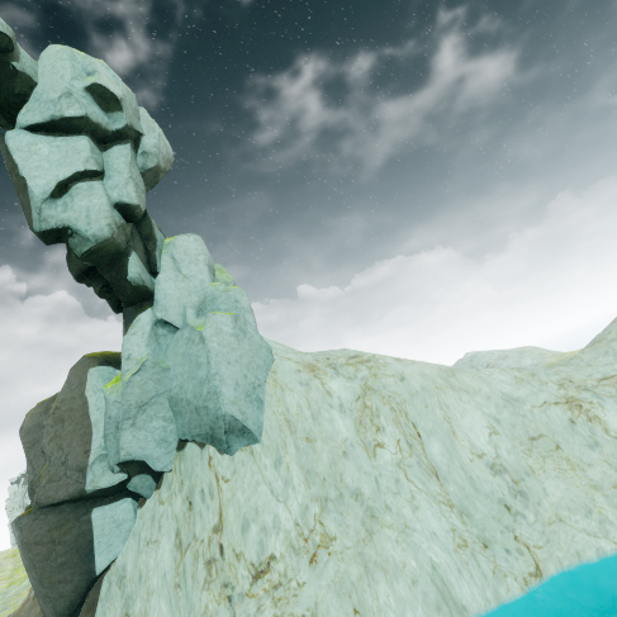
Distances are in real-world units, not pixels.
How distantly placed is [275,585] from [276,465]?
13.8ft

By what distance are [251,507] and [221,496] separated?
1444 mm

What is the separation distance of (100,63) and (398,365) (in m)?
20.7

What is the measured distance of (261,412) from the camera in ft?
63.3

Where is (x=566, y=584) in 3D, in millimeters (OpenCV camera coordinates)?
(8717, 9266, 13480)

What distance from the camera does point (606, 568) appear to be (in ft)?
43.7

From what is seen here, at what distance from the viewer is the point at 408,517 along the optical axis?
612 inches

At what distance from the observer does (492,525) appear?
15289 millimetres

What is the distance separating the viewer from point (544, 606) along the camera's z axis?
518 inches

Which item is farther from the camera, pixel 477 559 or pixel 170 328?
pixel 170 328

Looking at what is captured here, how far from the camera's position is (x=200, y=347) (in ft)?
62.1

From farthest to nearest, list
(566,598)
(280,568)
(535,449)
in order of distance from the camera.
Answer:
(535,449) > (280,568) > (566,598)

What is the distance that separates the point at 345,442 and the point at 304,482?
91.0 inches

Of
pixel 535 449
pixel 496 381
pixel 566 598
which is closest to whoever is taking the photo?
pixel 566 598

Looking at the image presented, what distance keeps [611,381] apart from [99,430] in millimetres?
23743

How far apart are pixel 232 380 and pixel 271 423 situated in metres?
2.68

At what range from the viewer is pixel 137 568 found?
18.5 meters

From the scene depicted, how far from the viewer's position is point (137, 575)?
60.1 feet

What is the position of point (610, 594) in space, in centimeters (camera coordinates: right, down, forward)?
(985, 932, 1297)

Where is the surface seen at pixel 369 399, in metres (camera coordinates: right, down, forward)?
(2.91, 4.25, 19.09)

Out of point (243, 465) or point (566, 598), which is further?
point (243, 465)

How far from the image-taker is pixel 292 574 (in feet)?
51.0

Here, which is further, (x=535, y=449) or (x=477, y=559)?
(x=535, y=449)
